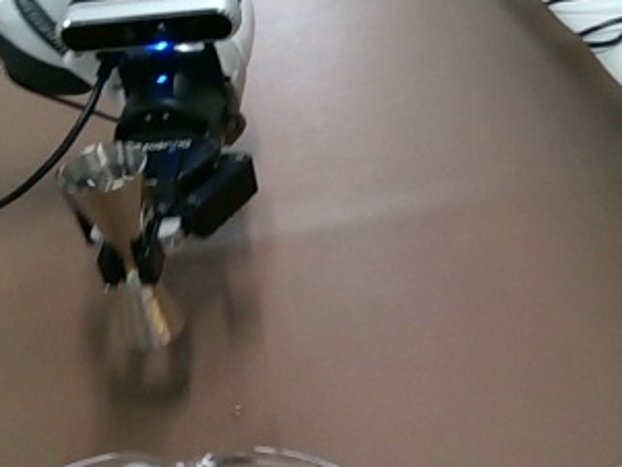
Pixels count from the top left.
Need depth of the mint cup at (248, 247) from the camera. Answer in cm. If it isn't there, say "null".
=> null
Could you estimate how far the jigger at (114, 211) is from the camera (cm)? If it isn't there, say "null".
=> 45.2cm.
